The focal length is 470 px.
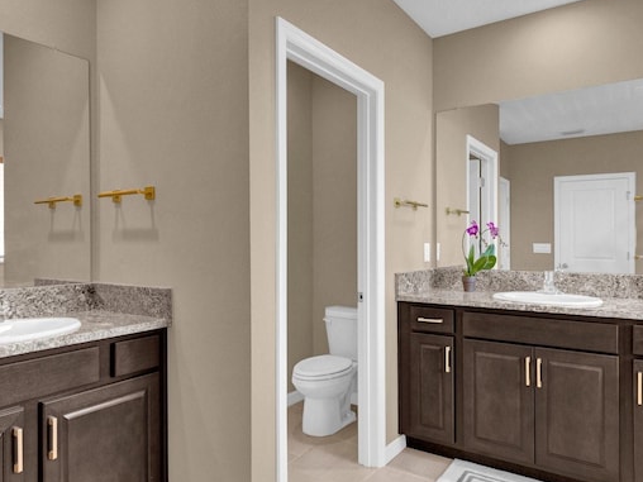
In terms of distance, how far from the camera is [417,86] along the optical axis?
9.95ft

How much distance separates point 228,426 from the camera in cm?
182

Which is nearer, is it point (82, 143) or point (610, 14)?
point (82, 143)

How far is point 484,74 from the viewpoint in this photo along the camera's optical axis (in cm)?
304

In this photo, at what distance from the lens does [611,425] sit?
2.20 m

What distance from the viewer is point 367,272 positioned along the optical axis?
261cm

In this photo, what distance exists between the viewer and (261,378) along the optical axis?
5.95 feet

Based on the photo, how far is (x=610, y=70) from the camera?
8.65ft

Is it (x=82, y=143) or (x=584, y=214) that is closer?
(x=82, y=143)

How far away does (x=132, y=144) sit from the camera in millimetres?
2086

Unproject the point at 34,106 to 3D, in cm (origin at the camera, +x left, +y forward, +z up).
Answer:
(127, 208, 59)

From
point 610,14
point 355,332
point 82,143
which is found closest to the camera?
point 82,143

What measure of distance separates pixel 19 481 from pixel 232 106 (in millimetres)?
1463

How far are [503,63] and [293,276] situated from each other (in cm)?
203

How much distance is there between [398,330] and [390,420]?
0.51 m

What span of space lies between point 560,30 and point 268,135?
2.03m

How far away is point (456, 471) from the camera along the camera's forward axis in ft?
8.30

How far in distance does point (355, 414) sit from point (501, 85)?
240 centimetres

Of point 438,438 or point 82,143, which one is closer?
point 82,143

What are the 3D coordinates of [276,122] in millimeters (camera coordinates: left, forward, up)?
(180, 1890, 477)

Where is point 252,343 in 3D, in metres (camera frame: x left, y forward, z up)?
(0.26, 1.77, -0.38)

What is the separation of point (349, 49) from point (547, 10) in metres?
1.35

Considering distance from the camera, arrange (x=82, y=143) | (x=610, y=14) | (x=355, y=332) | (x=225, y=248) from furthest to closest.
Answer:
(x=355, y=332)
(x=610, y=14)
(x=82, y=143)
(x=225, y=248)
